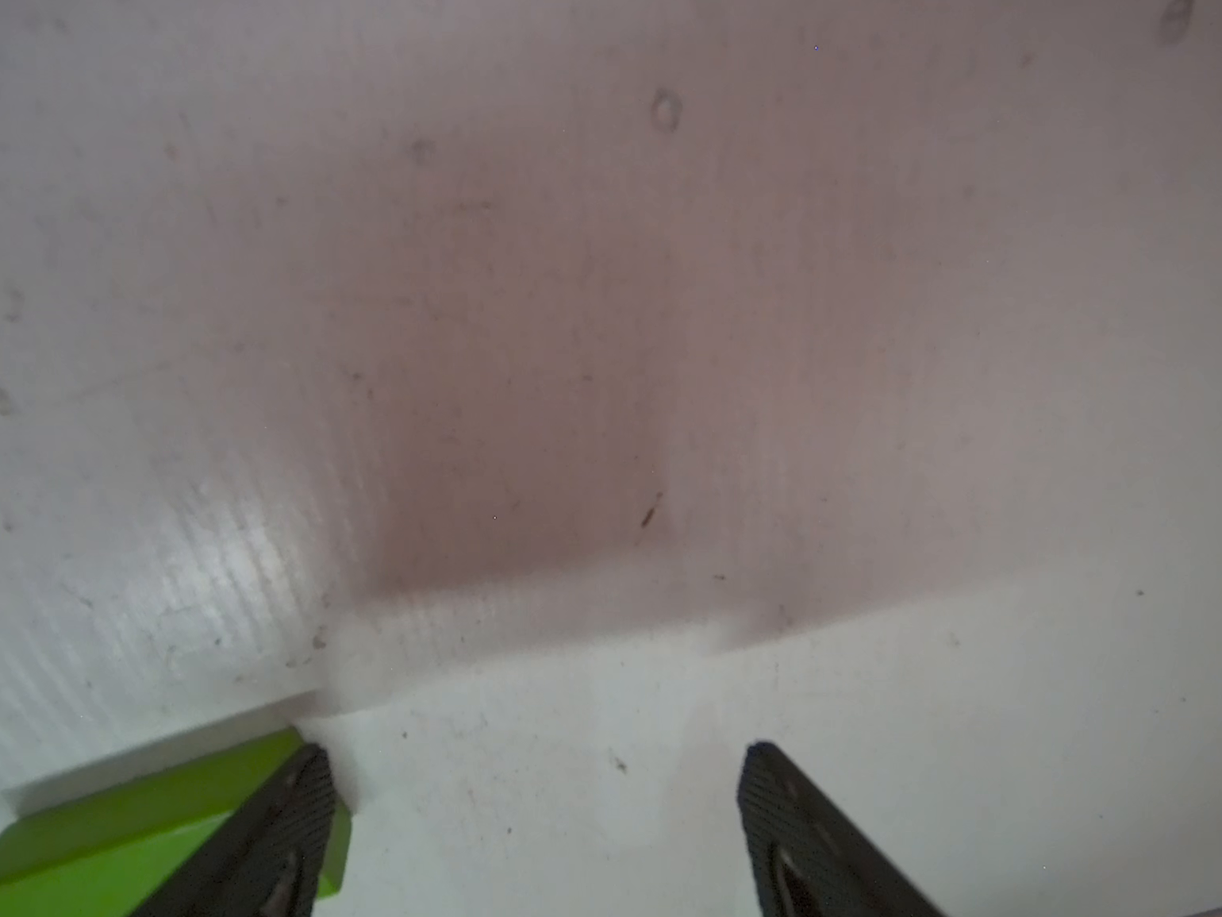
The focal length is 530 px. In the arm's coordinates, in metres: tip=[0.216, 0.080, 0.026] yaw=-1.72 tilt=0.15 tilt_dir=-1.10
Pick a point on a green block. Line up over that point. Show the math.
Green block: at (85, 858)
Spot straight below the gripper: (539, 693)
Error right in the image ~ -0.084 m
Error up in the image ~ -0.015 m
Image right, in the arm's axes = (cos(yaw), sin(yaw)) = (cos(-1.72), sin(-1.72)) = (-0.149, -0.989)
Image up, in the arm's axes = (-sin(yaw), cos(yaw)) = (0.989, -0.149)
Move = error right * image right + error up * image up = -0.084 * (-0.149, -0.989) + (-0.015) * (0.989, -0.149) = (-0.002, 0.085) m
Goal = tip + move = (0.216, 0.080) + (-0.002, 0.085) = (0.214, 0.165) m
Length of the move = sqrt((-0.002)**2 + 0.085**2) = 0.085 m
Lined up already (within 0.02 m)? 0.085 >= 0.02, so no
